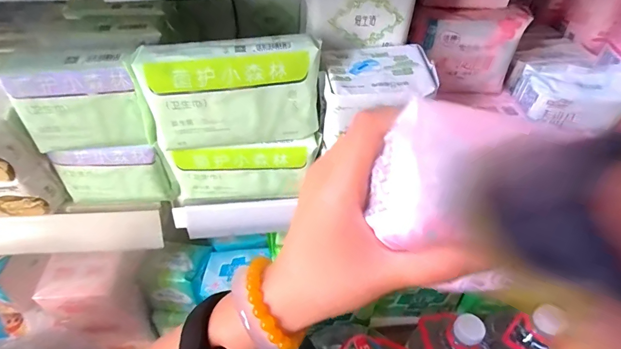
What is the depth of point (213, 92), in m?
0.312
